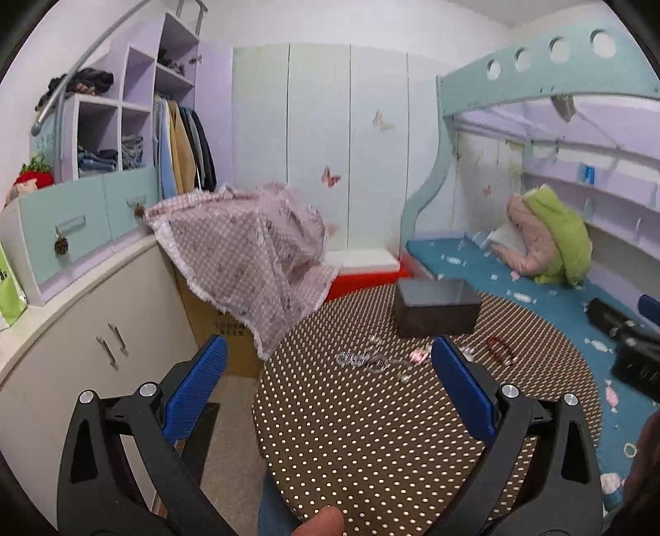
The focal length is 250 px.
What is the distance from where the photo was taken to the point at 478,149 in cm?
151.1

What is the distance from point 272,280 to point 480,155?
67.83 inches

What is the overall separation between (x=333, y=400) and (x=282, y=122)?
1553 mm

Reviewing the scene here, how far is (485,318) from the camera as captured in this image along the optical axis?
432mm

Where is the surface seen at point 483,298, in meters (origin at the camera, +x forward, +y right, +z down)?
(0.500, 0.350, 0.076)

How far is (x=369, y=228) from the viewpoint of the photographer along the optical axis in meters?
1.703

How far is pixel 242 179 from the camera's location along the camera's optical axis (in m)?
1.491

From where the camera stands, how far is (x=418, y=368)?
33.4cm

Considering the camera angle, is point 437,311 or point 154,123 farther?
point 154,123

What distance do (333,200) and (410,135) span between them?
2.270 ft

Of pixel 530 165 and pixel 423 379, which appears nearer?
pixel 423 379

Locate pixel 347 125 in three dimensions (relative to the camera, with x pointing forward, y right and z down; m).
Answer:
(1.424, 0.111, -0.887)

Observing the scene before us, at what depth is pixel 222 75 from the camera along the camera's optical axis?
44.78 inches

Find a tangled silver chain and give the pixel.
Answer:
[363, 360]

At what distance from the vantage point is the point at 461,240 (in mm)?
1696

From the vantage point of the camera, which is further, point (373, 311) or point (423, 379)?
point (373, 311)

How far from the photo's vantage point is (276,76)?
1247mm

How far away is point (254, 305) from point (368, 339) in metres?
0.663
